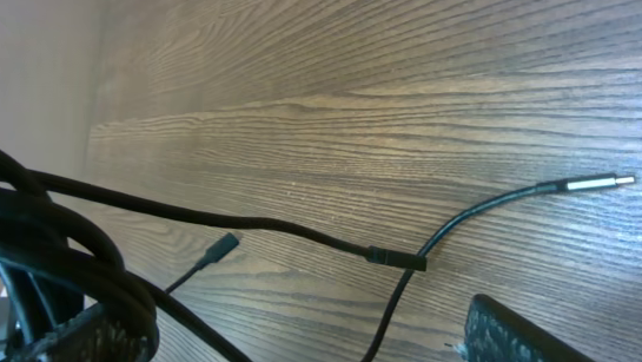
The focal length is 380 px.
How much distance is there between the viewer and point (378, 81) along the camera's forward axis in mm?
310

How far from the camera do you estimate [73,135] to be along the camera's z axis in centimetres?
84.5

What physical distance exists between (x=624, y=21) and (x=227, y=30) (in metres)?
0.41

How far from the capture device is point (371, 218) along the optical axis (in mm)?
301

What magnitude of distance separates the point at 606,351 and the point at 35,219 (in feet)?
0.81

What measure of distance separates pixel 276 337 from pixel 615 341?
0.857ft

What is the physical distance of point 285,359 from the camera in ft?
1.15

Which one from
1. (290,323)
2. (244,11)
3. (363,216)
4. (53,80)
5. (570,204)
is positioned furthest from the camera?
(53,80)

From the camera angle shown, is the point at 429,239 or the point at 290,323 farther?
the point at 290,323

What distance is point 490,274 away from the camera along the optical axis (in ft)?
0.78

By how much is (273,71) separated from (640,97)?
1.013 ft

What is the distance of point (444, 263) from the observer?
0.26 metres

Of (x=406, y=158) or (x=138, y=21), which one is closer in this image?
(x=406, y=158)

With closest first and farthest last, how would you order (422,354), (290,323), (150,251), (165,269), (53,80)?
1. (422,354)
2. (290,323)
3. (165,269)
4. (150,251)
5. (53,80)

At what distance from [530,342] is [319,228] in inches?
10.65

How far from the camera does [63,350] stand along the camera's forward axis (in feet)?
0.21

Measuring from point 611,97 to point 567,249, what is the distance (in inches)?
3.35

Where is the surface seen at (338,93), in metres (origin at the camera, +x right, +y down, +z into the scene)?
(0.016, -0.078, 0.339)

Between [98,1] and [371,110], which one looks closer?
[371,110]

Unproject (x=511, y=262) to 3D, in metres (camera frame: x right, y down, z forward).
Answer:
(0.113, 0.048, 0.230)

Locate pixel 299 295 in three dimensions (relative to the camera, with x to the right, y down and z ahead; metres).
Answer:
(-0.019, 0.102, 0.345)

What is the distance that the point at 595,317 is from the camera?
0.20 m

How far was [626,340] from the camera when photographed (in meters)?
0.19
